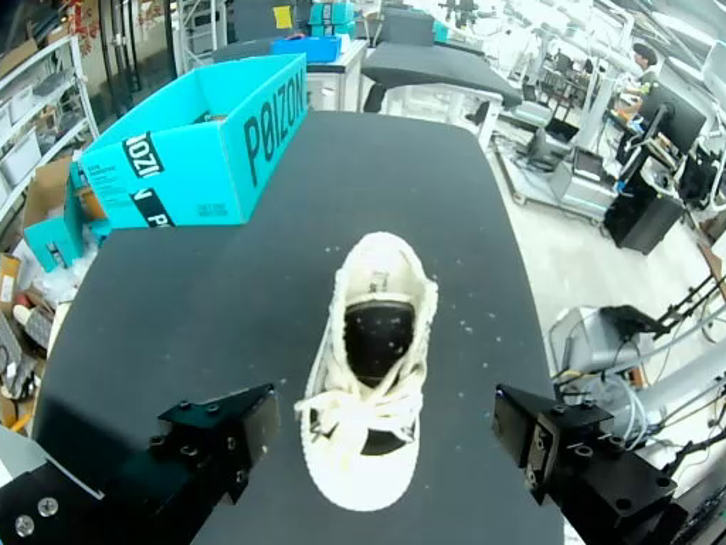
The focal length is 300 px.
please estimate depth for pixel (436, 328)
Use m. roughly 0.31 meters
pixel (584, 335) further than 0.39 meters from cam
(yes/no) yes
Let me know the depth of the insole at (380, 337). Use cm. roughly 23 centimeters
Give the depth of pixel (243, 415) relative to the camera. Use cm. roughly 8 centimeters
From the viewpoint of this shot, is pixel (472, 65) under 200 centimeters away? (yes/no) yes
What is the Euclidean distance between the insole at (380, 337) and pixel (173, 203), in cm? roughly 33 centimeters
